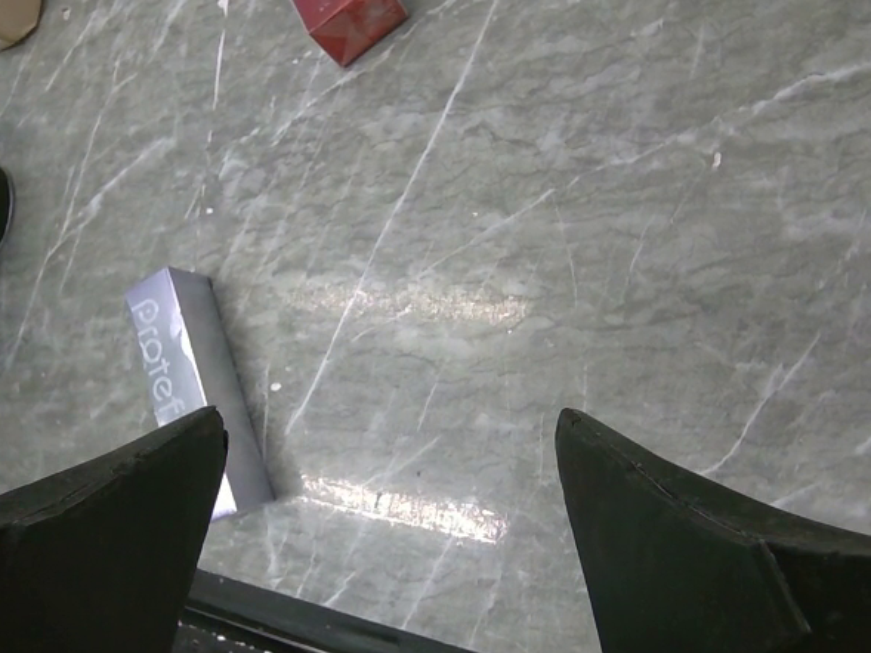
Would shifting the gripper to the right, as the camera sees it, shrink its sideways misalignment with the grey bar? no
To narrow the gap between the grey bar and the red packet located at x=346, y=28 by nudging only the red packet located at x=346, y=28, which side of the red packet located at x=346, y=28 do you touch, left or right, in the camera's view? right
